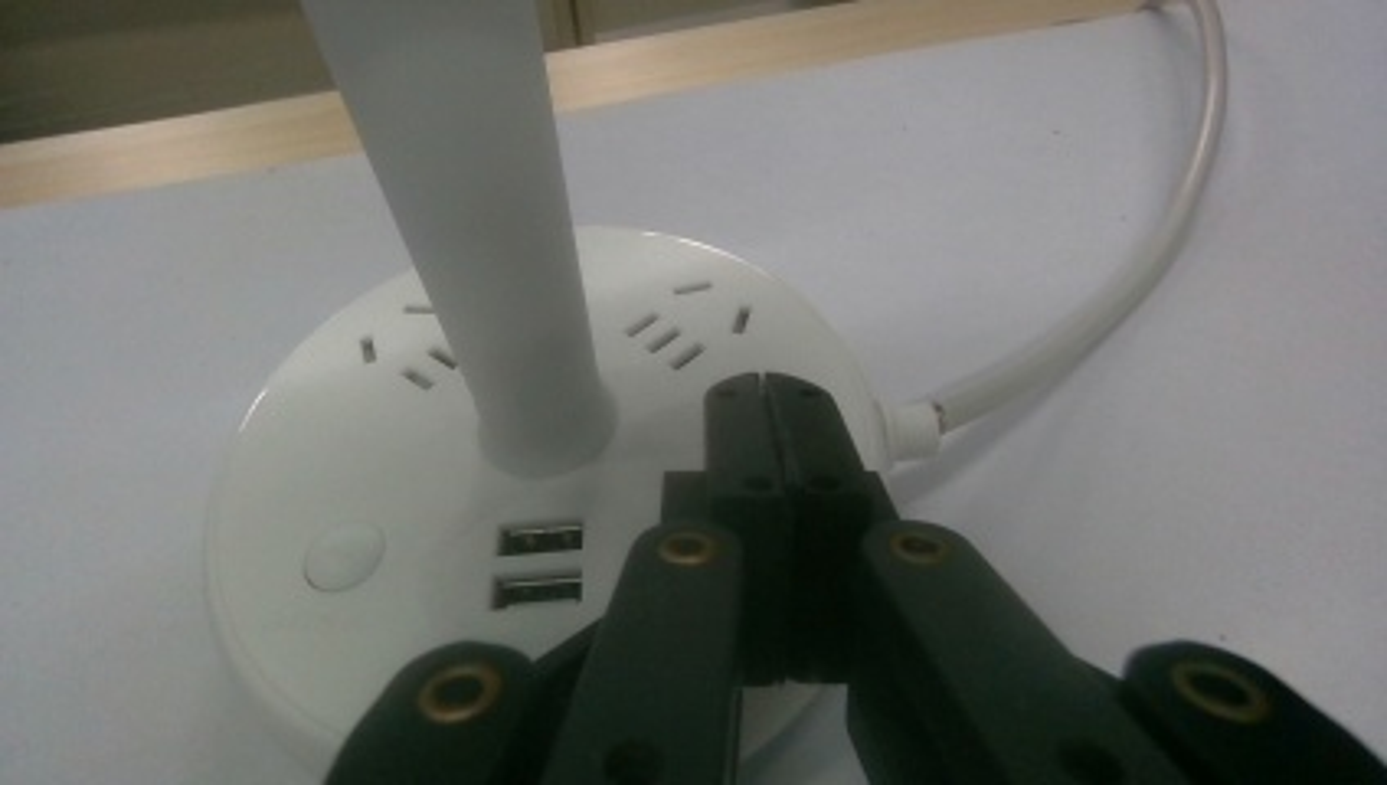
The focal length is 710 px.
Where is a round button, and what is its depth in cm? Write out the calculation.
Pixel: (341, 557)
Opposite edges: (305, 557), (381, 557)
Span in the image = 381 - 305 = 76 px
Physical span ≈ 1.2 cm
Distance from the camera = focal length × physical span / span in the image = 710 × 1.2 / 76 = 11.2 cm
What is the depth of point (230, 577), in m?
0.11
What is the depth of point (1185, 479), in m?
0.14
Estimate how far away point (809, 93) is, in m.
0.25
